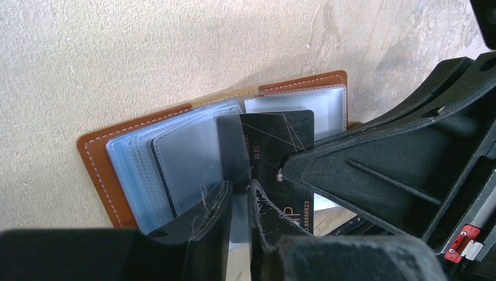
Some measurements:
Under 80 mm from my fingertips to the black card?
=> yes
